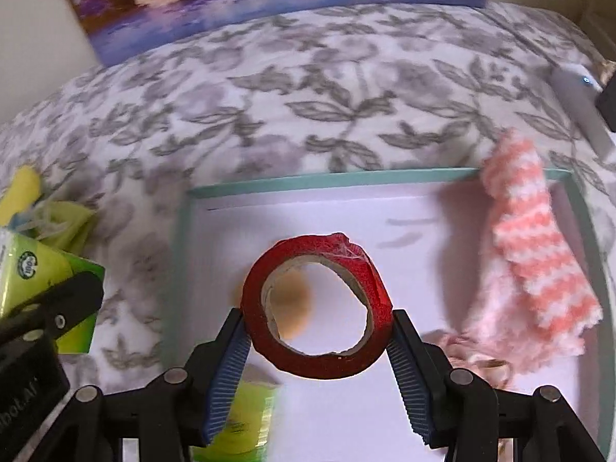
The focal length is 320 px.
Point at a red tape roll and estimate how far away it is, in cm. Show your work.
Location: (333, 251)
Edges: (298, 237), (334, 378)
Size in the image = √((334 − 298)² + (378 − 237)²) = 146 px
Real size ≈ 5.3 cm
Depth = focal length × real size / size in the image = 320 × 5.3 / 146 = 11.6 cm
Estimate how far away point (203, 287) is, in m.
0.214
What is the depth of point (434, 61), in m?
0.270
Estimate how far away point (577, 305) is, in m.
0.128
